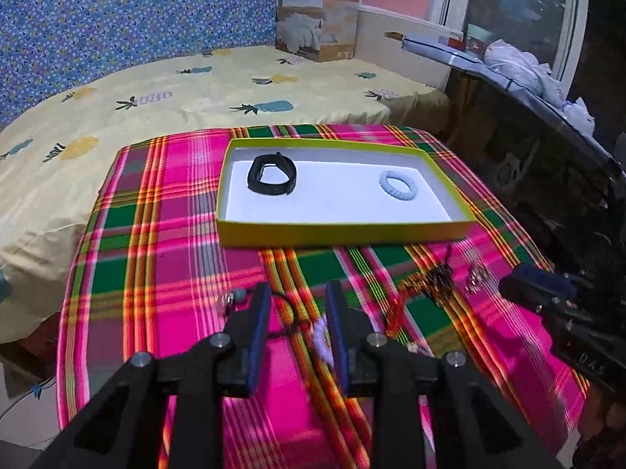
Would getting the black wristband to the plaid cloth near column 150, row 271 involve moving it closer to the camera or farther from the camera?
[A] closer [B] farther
[A] closer
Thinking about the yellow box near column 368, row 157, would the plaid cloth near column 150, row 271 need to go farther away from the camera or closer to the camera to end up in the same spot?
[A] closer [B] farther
[B] farther
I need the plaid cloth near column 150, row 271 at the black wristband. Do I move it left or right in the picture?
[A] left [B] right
[B] right
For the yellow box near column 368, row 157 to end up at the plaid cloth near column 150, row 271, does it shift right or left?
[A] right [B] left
[B] left
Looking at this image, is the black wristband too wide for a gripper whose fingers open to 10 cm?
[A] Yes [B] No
[B] No
